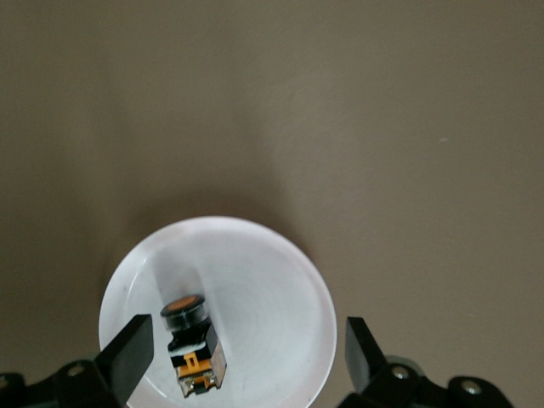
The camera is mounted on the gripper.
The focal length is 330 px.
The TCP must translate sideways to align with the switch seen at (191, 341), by 4.8 cm to the left.
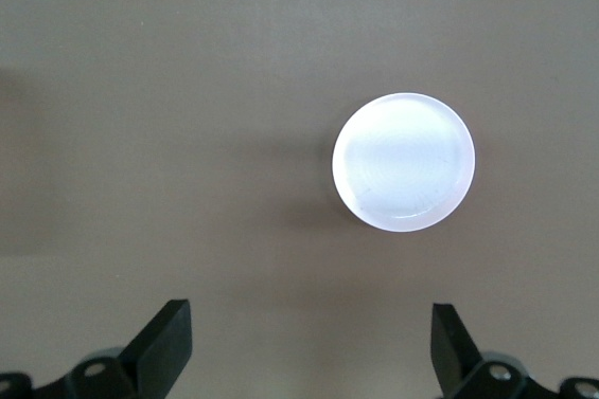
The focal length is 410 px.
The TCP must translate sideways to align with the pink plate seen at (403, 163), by 9.6 cm to the right.
